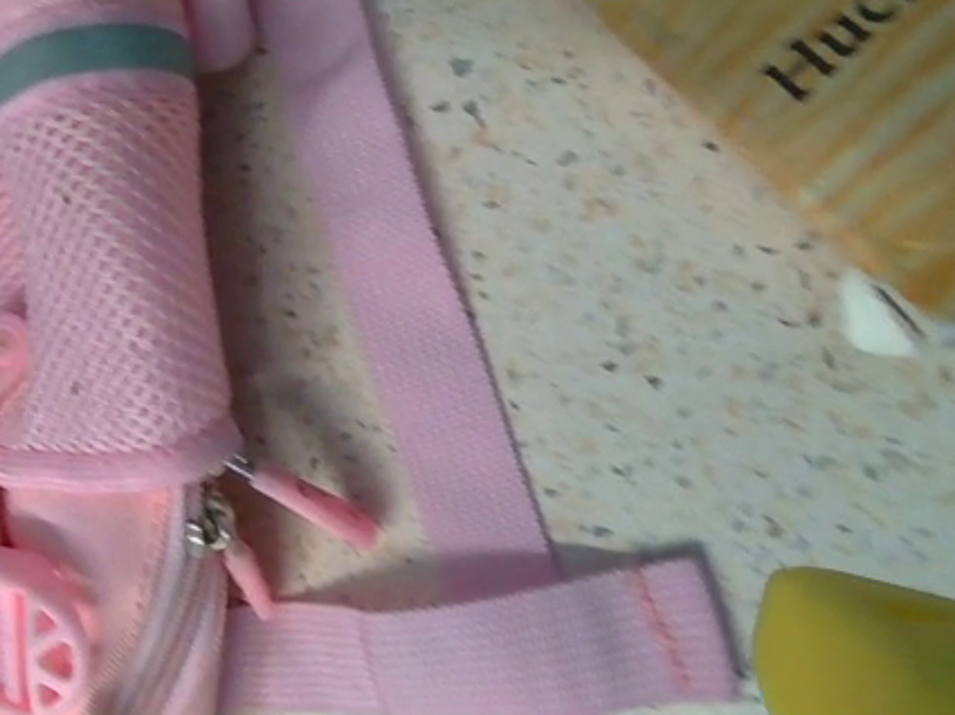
Question: Going sideways, which direction moves the gripper toward the zipper pulls at (308, 507): right or left?
Answer: Left

Question: Is it true that the loose pink strap at (407, 342) is more than 10 millimetres off the gripper's pointing axis?
Answer: Yes

Question: Would advancing the gripper 50 millimetres along its pointing direction carry the fingertips beyond the point level with the loose pink strap at (407, 342)?
Answer: No

